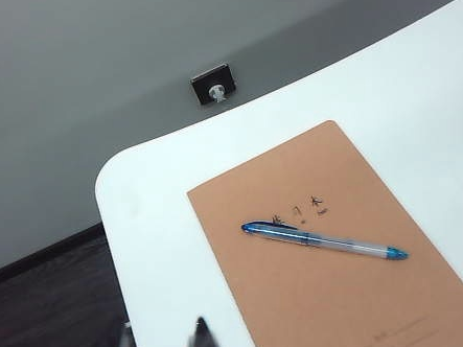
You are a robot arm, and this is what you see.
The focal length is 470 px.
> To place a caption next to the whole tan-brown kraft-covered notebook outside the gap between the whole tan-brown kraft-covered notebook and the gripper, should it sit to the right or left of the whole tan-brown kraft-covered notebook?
Right.
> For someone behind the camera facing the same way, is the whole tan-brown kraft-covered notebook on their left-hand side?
No.
